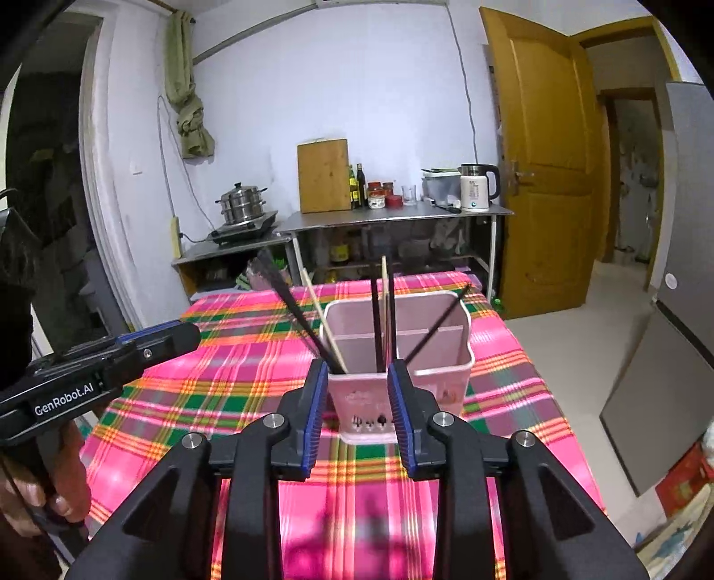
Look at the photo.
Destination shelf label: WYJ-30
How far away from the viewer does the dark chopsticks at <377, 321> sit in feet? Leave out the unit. 0.7
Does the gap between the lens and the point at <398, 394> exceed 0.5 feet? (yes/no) no
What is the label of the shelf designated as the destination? The destination shelf is labelled WYJ-30.
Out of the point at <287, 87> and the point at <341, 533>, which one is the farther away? point at <287, 87>
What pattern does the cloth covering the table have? A multicoloured plaid pattern
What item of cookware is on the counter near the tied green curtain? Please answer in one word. Pot
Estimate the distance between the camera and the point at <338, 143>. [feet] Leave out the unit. 4.7
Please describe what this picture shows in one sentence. A black gripper is positioned in front of a pink plastic container holding several sticks on a table with a colourful checked cloth, in a room with a kitchen counter, an open wooden door and a grey appliance.
